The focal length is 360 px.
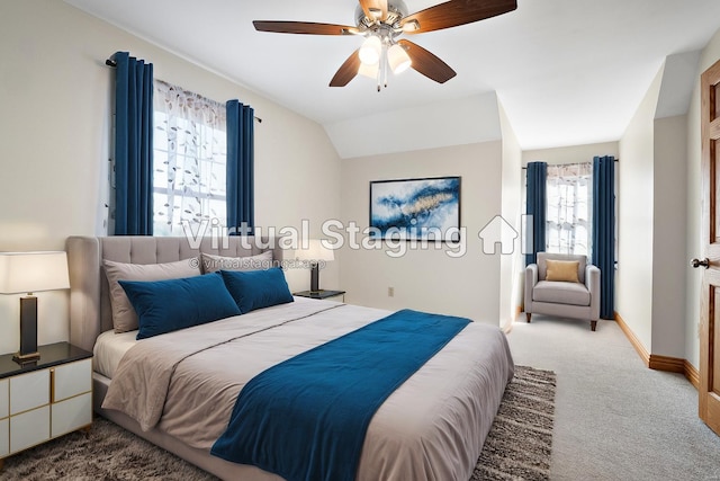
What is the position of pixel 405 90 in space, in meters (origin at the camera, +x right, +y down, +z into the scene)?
(0.47, -1.54, 3.69)

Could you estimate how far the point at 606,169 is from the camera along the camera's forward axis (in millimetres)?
5305

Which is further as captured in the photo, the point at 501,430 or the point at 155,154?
the point at 155,154

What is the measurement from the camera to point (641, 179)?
12.3 ft

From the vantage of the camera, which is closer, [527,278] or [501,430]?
[501,430]

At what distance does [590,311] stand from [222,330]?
178 inches

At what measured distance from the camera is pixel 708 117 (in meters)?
2.29

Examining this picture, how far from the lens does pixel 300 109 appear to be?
4.29 meters

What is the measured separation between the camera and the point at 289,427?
1365 millimetres

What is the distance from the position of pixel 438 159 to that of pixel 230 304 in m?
3.10

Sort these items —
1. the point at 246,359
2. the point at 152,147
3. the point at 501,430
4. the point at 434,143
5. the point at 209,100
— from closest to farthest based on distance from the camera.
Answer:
the point at 246,359
the point at 501,430
the point at 152,147
the point at 209,100
the point at 434,143

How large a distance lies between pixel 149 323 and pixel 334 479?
1.54 m

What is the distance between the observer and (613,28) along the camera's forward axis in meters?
2.49

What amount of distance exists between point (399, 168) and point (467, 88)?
145 cm

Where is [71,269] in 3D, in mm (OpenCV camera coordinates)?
(-1878, 190, 2328)

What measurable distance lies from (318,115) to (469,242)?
8.00 ft

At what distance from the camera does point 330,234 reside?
504 cm

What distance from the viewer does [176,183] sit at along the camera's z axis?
9.98 feet

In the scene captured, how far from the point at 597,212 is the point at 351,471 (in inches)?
221

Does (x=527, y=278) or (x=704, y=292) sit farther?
(x=527, y=278)

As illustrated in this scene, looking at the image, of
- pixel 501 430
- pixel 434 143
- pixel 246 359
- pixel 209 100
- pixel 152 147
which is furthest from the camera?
pixel 434 143

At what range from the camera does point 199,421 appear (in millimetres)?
1650

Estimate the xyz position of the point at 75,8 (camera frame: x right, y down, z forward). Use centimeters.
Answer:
(-192, -156, 241)
